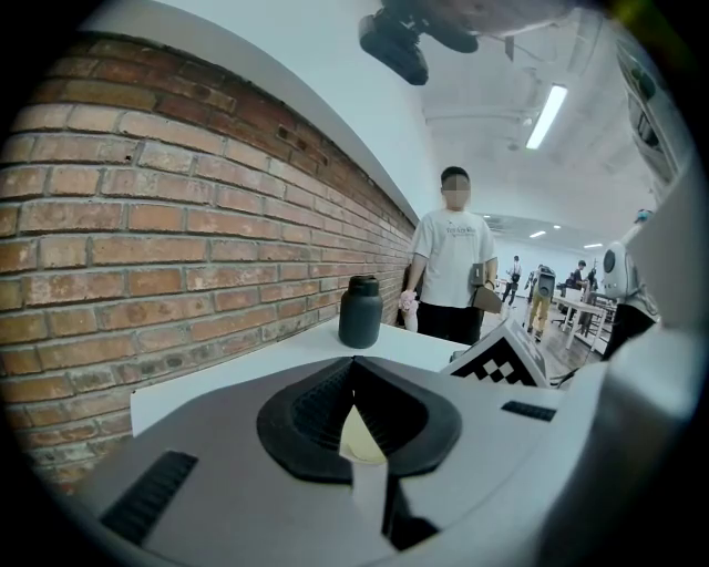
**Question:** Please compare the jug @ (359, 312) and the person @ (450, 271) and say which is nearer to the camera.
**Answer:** jug

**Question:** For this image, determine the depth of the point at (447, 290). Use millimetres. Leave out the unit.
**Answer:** 910

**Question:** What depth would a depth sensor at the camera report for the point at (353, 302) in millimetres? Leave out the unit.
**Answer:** 481

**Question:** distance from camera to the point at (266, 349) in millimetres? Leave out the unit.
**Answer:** 424

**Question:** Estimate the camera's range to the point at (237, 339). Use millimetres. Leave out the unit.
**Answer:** 362

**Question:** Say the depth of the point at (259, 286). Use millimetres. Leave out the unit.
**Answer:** 404

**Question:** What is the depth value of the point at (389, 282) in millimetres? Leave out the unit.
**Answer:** 1355

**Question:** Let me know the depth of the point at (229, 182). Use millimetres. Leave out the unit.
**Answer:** 286

